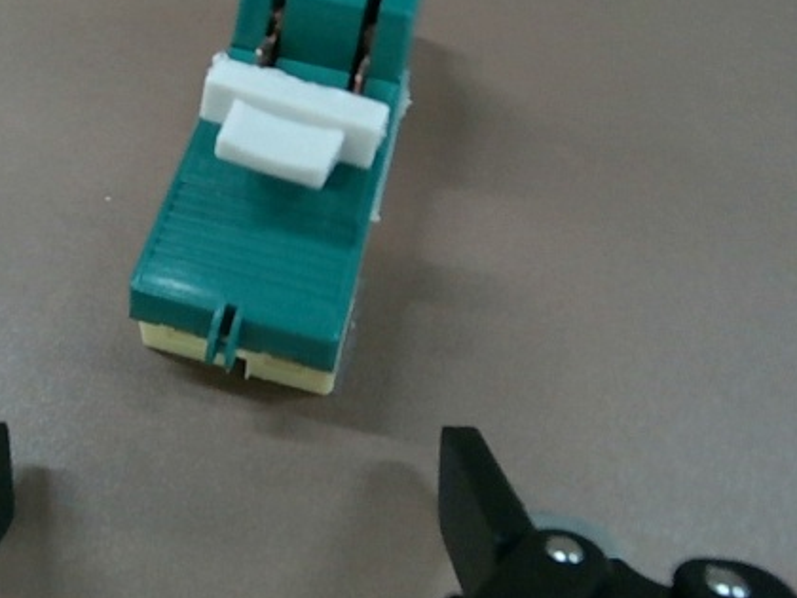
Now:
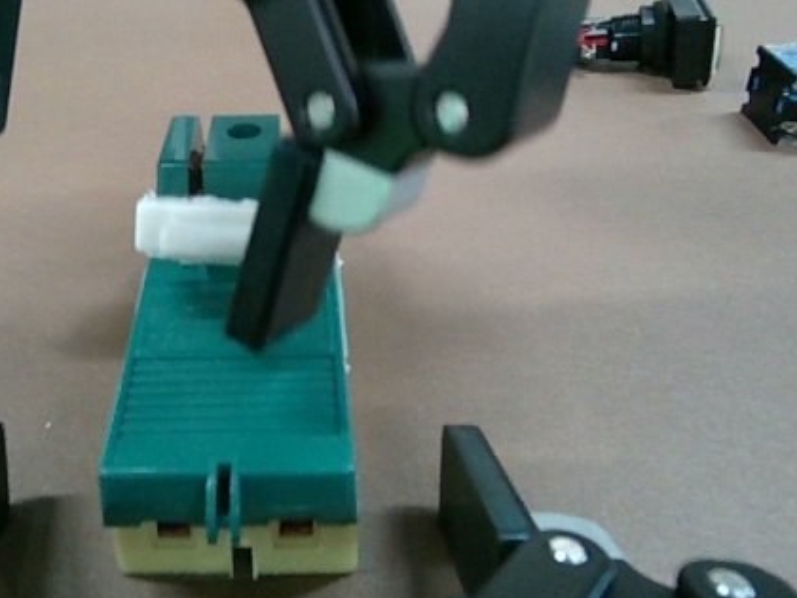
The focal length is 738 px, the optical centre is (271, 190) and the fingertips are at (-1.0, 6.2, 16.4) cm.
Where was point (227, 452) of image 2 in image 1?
[237, 293]
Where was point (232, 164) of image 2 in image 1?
[312, 0]
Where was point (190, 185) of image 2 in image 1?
[269, 22]
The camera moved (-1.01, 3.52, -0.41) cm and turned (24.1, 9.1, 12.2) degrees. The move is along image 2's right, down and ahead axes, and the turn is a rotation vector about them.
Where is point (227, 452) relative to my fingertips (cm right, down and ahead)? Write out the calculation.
Match in image 1: (237, 293)
Lens distortion: small
Without the rotation = (237, 293) rotated by (-24.1, -9.1, -12.2) degrees = (165, 676)
Shift in y = 676 - 452 = 224 px
Pixels from centre = 676 - 190 = 486 px
Depth = (focal length × move down - pixels from centre × move ahead) / shift = (738 × 3.52 - 486 × (-0.41)) / 224 = (2597.76 - (-199.26)) / 224 = 2797.02 / 224 = 12.5 cm
Right of the camera = (x - centre x) × depth / focal length = (227 - 271) × 12.5 / 738 = -0.7 cm
Down from the camera = (y - centre y) × depth / focal length = (452 - 190) × 12.5 / 738 = 4.4 cm
Offset = (right, down, depth) - fingertips = (-0.7, 4.4, 12.5) - (-1.0, 6.2, 16.4) = (0.3, -1.8, -3.9) cm
Is that point where the fingertips would close? no
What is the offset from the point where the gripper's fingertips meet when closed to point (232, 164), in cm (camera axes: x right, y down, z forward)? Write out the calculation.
Match in image 1: (312, 0)
Lens distortion: small
Without the rotation = (312, 0) rotated by (-24.1, -9.1, -12.2) degrees = (186, 322)
Shift in y = 322 - 164 = 158 px
Pixels from centre = 322 - 190 = 132 px
Depth = (focal length × move down - pixels from centre × move ahead) / shift = (738 × 3.52 - 132 × (-0.41)) / 158 = (2597.76 - (-54.12)) / 158 = 2651.88 / 158 = 16.8 cm
Right of the camera = (x - centre x) × depth / focal length = (232 - 271) × 16.8 / 738 = -0.9 cm
Down from the camera = (y - centre y) × depth / focal length = (164 - 190) × 16.8 / 738 = -0.6 cm
Offset = (right, down, depth) - fingertips = (-0.9, -0.6, 16.8) - (-1.0, 6.2, 16.4) = (0.1, -6.8, 0.4) cm
Is that point where the fingertips would close? no
